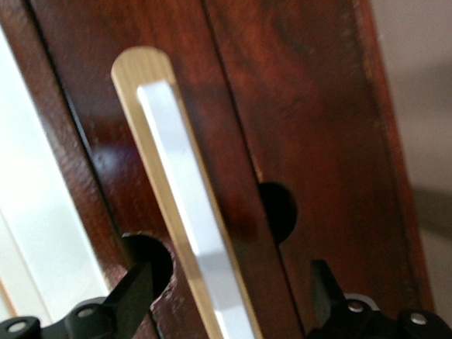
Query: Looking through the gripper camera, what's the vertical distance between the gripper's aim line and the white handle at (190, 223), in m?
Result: 0.027 meters up
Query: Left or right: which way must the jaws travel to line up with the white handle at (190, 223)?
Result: left
